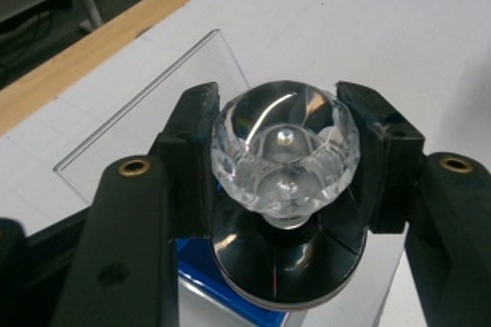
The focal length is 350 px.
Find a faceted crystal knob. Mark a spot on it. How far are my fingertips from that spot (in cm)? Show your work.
Where the fingertips would meet: pixel (275, 120), depth ≈ 10.8 cm
Faceted crystal knob: pixel (284, 146), depth ≈ 8.6 cm
Ahead = object depth - fingertip depth = 8.6 - 10.8 = -2.2 cm
Right of the fingertips ≈ 0.1 cm
Down from the fingertips ≈ 0.7 cm
Total distance = sqrt(ahead^2 + right^2 + down^2) = sqrt((-2.2)^2 + 0.1^2 + 0.7^2) = 2.3 cm
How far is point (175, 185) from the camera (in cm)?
8.2
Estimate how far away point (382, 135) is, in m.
0.08
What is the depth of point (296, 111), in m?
0.09
